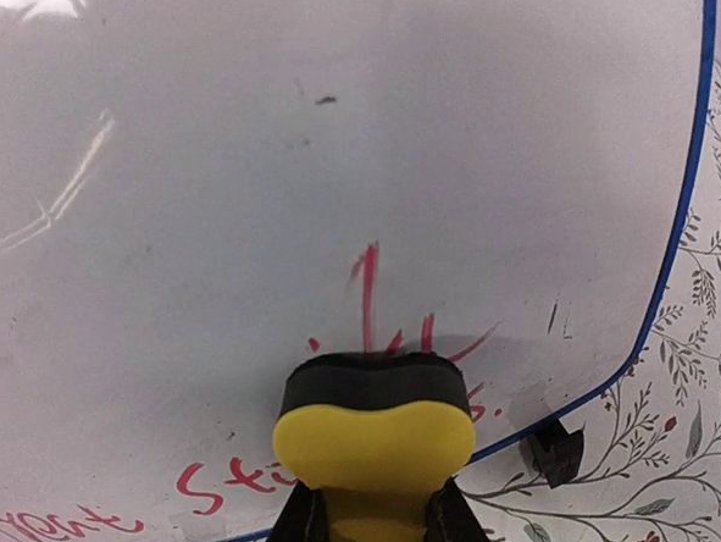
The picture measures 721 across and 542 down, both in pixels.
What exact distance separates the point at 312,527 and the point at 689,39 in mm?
137

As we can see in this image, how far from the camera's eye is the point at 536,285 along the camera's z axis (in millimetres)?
93

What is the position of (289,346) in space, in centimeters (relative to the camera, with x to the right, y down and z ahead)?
(-1.4, 1.5, 8.1)

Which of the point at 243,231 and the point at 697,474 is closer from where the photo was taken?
the point at 243,231

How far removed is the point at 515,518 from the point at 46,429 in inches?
7.13

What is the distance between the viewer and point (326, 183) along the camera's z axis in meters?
0.063

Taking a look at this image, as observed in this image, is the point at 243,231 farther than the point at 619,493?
No

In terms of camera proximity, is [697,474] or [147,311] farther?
[697,474]

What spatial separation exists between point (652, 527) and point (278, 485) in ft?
0.649

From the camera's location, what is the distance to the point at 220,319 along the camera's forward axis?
72 millimetres

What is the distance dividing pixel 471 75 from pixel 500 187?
0.023m

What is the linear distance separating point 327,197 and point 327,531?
7.1 centimetres

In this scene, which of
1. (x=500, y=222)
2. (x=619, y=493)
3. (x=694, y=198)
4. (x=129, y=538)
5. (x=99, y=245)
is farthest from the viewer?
(x=694, y=198)

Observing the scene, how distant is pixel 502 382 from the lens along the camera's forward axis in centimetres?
11.3

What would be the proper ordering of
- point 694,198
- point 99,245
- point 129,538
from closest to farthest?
point 99,245 → point 129,538 → point 694,198

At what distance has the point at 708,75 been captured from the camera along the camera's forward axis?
7.2cm

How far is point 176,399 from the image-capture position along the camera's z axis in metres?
0.080

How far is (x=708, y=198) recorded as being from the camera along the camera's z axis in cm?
20.2

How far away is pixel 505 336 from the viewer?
100 millimetres

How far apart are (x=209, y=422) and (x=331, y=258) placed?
5.0cm

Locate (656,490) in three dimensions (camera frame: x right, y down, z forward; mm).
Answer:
(155, 116, 159)

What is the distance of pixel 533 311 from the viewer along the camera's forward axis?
99 mm

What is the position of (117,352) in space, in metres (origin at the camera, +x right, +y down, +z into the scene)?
(-0.046, 0.015, 0.069)
